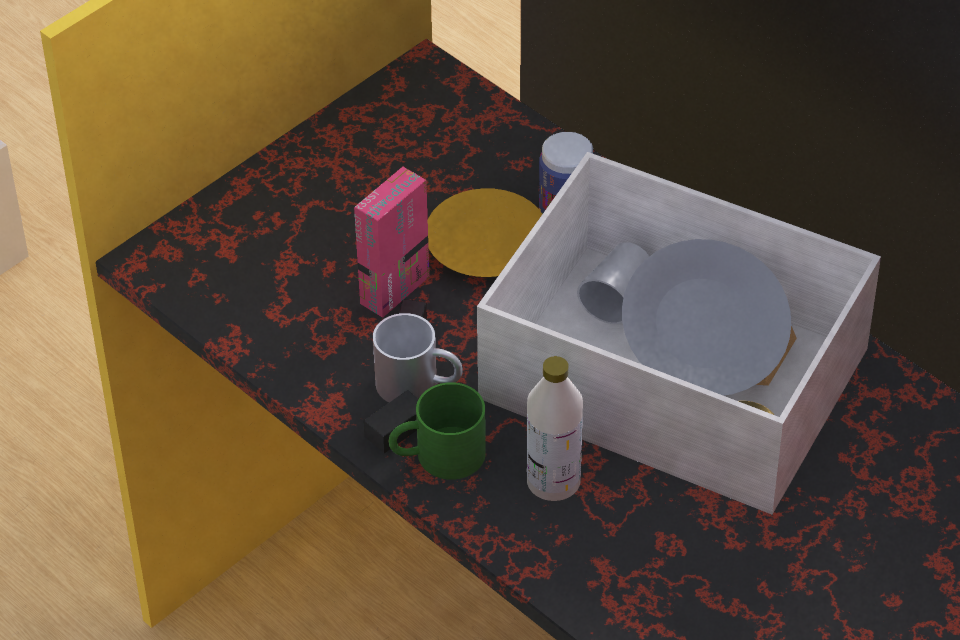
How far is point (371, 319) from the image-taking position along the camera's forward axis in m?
3.421

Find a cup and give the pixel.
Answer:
(610, 282)

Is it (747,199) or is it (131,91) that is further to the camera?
(747,199)

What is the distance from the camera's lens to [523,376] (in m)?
3.254

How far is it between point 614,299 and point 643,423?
271 millimetres

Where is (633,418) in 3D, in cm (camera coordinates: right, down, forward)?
(18.5, 11.9, 320.5)

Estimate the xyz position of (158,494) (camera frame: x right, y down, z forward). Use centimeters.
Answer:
(-47.1, 25.6, 390.4)

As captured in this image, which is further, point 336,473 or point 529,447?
point 336,473

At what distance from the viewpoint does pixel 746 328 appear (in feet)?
10.795

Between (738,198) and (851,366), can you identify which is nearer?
(851,366)

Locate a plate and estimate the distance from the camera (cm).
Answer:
[707, 315], 329.3 cm

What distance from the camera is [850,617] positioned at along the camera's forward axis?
3099 millimetres

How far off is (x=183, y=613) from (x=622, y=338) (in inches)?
41.44

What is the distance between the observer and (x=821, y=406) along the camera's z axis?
10.640 ft

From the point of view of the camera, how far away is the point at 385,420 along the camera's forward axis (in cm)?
326.4

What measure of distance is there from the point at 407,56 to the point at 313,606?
90.3 centimetres

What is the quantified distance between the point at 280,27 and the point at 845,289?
0.825 metres

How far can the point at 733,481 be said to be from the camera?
3.194 meters

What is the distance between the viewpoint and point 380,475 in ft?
10.656
